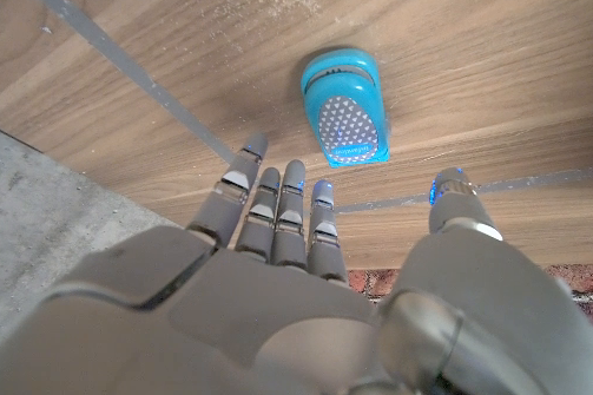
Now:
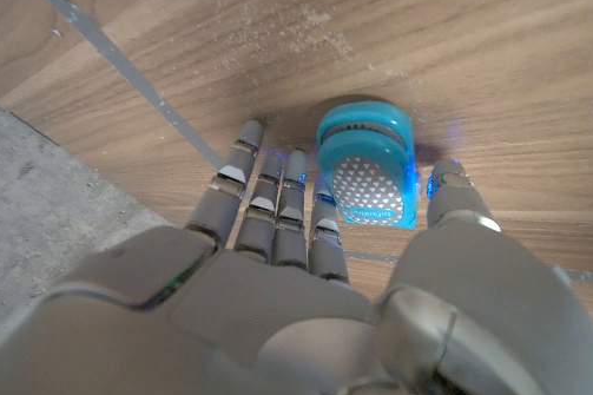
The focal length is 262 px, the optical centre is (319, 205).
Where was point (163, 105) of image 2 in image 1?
[154, 87]
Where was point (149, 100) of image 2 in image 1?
[140, 85]
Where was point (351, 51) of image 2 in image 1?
[320, 8]
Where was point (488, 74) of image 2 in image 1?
[427, 13]
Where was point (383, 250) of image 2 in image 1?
[367, 197]
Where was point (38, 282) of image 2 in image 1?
[47, 287]
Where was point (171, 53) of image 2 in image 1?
[161, 34]
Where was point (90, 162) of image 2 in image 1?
[77, 165]
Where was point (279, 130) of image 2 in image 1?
[264, 93]
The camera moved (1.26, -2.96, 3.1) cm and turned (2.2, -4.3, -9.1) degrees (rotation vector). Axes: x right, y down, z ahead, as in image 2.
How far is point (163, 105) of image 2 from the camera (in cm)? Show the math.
Match in image 1: (154, 87)
Lens distortion: small, but non-square pixels can throw off triangulation
Depth ≈ 18.9 cm
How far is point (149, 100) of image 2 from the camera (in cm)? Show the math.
Match in image 1: (140, 85)
Lens distortion: small, but non-square pixels can throw off triangulation
Depth ≈ 19.0 cm
